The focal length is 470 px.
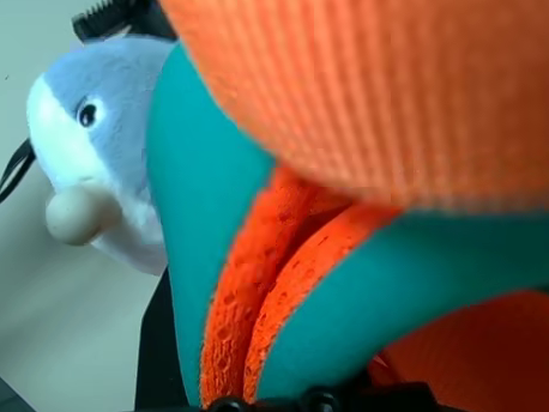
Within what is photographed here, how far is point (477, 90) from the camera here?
0.142ft

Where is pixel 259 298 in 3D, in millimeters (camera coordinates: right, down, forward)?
(-2, 13, 65)

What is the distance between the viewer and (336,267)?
0.195 ft

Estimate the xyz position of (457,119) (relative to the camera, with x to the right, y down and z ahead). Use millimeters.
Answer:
(17, -8, 45)

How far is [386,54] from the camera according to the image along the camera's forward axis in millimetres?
42

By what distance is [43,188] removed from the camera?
0.408 m

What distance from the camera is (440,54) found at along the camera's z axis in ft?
0.138

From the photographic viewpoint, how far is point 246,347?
0.225ft

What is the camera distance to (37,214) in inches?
15.58

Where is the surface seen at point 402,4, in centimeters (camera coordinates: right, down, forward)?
(1.1, -1.7, 4.1)

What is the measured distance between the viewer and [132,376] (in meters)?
0.310

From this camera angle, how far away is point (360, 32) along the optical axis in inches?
1.65
